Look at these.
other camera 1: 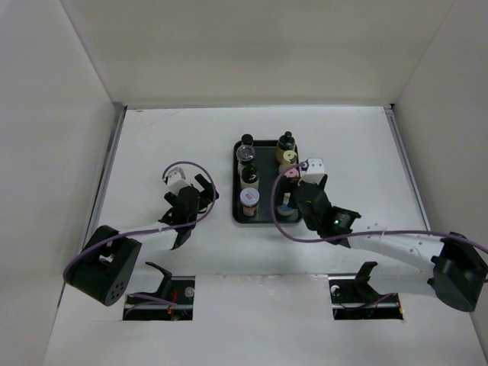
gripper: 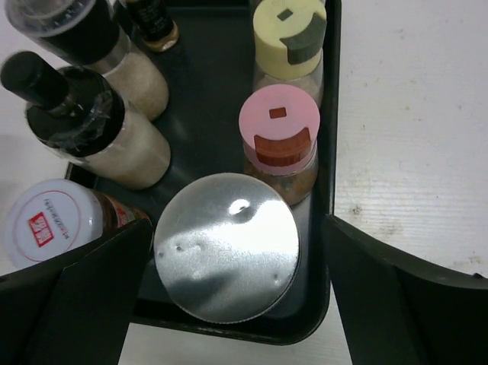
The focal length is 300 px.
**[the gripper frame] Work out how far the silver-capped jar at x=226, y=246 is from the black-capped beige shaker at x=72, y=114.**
about 133 mm

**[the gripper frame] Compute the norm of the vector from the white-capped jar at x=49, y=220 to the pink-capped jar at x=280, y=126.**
about 150 mm

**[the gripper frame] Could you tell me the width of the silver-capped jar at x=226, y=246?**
about 59 mm

